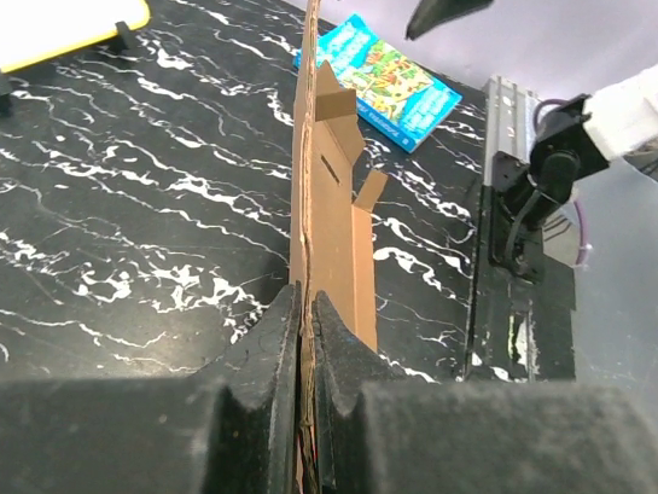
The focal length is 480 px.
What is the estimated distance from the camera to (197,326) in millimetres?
391

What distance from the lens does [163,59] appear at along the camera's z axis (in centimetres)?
55.0

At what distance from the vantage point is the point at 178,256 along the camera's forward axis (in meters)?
0.419

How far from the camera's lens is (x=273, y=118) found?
557 mm

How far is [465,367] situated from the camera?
1.515ft

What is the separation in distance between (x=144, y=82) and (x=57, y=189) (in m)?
0.174

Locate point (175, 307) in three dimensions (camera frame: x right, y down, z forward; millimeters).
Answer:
(-129, 51, 393)

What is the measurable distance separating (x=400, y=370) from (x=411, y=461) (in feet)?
1.373

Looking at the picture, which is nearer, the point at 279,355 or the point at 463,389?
the point at 463,389

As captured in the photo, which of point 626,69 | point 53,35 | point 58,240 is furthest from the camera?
point 626,69

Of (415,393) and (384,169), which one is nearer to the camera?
(415,393)

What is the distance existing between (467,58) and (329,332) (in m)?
0.770

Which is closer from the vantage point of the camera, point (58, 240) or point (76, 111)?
point (58, 240)

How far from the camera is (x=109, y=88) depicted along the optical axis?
1.633 feet

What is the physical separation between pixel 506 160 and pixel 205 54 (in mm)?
423

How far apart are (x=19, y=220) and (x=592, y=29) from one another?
77.6cm

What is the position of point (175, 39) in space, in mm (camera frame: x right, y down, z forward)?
(-191, -259, 577)

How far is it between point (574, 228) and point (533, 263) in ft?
0.405

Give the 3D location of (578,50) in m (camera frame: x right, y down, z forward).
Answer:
(0.379, -0.299, 0.721)

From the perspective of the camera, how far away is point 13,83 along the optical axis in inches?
18.08

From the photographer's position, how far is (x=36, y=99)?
18.05 inches

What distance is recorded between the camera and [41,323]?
1.149ft

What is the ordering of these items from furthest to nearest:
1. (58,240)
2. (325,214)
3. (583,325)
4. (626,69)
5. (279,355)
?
(626,69) → (583,325) → (58,240) → (325,214) → (279,355)
